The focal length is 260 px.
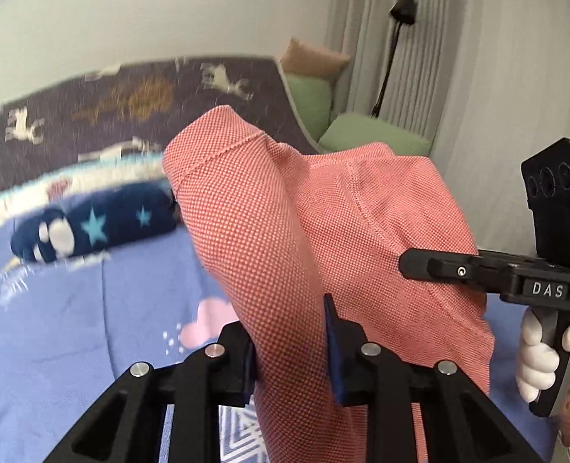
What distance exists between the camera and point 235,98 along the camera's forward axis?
1.028 metres

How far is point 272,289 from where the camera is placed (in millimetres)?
89

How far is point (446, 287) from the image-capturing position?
0.131 meters

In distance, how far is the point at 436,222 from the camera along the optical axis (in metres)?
0.146

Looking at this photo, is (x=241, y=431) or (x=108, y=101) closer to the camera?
(x=241, y=431)

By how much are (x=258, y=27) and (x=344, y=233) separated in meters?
1.462

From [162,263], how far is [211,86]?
0.982 metres

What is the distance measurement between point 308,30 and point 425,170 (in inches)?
64.16

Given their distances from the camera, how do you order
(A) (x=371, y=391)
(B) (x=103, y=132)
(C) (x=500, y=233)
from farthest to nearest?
(C) (x=500, y=233)
(B) (x=103, y=132)
(A) (x=371, y=391)

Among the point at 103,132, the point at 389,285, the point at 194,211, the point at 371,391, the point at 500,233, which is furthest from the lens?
the point at 500,233

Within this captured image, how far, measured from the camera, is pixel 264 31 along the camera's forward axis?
1101mm

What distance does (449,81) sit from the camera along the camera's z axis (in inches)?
34.05

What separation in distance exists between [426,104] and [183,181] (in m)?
1.289

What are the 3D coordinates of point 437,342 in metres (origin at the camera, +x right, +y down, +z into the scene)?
(0.096, 0.070, 0.130)

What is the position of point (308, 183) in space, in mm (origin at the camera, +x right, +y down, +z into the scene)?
(15, -32, 170)

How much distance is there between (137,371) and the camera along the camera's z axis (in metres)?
0.062

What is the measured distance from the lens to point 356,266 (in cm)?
14.8

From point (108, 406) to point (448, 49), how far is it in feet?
4.674

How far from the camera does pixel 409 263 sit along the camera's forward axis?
139 mm

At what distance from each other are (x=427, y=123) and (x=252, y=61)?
3.024 ft

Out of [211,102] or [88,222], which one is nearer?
[88,222]

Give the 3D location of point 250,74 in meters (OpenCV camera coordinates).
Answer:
(-0.176, -0.772, 1.081)

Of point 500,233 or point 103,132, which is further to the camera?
point 500,233
